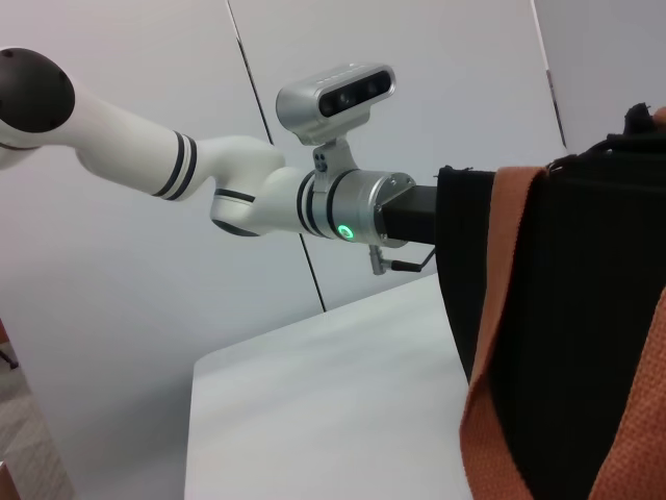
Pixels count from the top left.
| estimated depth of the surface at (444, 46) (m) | 0.86 |
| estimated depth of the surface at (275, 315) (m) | 0.88 |
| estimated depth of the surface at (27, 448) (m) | 2.89 |
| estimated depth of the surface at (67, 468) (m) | 0.85 |
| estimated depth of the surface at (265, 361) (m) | 0.74 |
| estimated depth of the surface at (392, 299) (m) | 0.83 |
